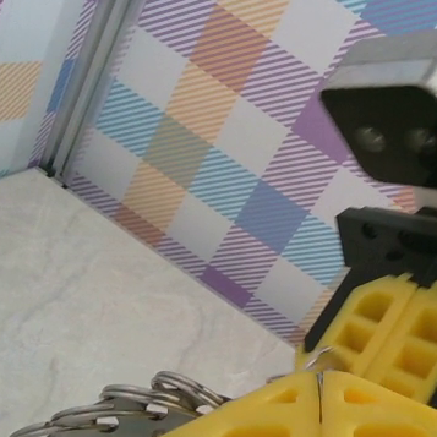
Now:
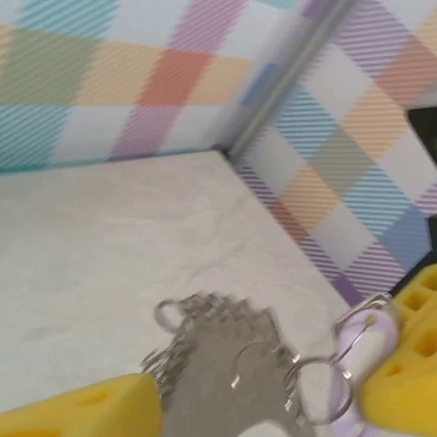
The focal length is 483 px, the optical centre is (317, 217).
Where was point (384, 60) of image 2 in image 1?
[194, 35]
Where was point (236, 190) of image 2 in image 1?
[67, 207]
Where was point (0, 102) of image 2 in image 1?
out of view
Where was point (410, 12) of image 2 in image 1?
out of view
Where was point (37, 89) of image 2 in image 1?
out of view
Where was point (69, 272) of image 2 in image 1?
out of view
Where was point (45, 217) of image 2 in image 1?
out of view
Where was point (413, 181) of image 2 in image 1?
[254, 156]
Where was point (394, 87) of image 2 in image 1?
[211, 62]
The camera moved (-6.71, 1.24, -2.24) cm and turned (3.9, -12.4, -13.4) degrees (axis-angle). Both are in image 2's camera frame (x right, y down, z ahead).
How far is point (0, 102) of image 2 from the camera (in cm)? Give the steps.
Same point in image 1: out of view, so can't triangulate
Estimated depth: about 46.1 cm
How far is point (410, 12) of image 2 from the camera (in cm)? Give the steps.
Same point in image 1: out of view, so can't triangulate
Estimated depth: about 69.0 cm
